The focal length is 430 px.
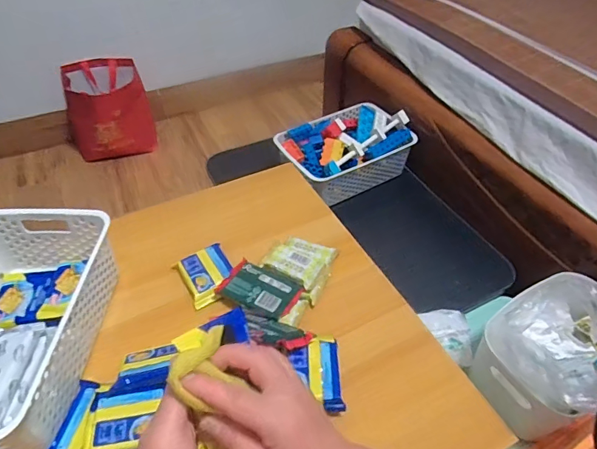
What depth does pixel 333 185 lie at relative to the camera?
3.277 feet

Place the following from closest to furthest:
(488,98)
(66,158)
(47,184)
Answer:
1. (488,98)
2. (47,184)
3. (66,158)

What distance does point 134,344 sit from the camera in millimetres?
589

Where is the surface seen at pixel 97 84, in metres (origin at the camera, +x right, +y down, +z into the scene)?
(-0.765, -0.535, 1.653)

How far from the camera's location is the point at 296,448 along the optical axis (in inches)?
12.61

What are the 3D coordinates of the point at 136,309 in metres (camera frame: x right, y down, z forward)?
(-0.235, 0.123, 0.627)

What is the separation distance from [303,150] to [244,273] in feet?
1.567

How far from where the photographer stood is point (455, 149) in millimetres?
999

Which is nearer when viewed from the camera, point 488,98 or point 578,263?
point 578,263

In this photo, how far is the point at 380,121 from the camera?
1.107 m

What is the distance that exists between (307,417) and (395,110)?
0.986m

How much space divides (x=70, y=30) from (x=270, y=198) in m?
1.364

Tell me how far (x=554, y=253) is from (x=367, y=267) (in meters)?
0.411

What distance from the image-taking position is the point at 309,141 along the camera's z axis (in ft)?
3.430

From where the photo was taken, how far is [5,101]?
1593mm

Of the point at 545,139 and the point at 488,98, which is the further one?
the point at 488,98

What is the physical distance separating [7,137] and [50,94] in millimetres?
226

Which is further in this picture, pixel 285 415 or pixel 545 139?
pixel 545 139

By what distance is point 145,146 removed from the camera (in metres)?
1.683

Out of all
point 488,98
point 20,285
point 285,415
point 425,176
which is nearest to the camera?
point 285,415

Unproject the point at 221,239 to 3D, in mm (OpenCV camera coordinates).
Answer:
(-142, 28, 792)

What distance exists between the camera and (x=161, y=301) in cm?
63.5

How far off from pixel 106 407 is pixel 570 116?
90.0cm
